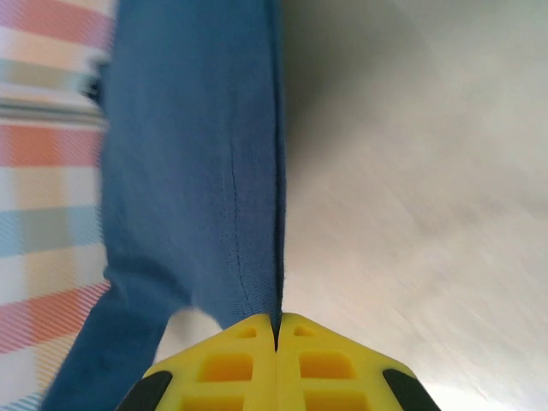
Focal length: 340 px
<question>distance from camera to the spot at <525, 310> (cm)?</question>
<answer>19.6 centimeters.</answer>
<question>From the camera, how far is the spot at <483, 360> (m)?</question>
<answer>0.215 meters.</answer>
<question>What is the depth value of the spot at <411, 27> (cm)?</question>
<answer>22.9 centimeters.</answer>
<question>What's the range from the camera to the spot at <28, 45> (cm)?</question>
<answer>51.4 centimeters.</answer>
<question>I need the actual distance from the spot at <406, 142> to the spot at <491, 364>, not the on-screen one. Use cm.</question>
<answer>15.5 centimeters.</answer>
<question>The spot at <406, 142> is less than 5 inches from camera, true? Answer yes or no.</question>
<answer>No.</answer>
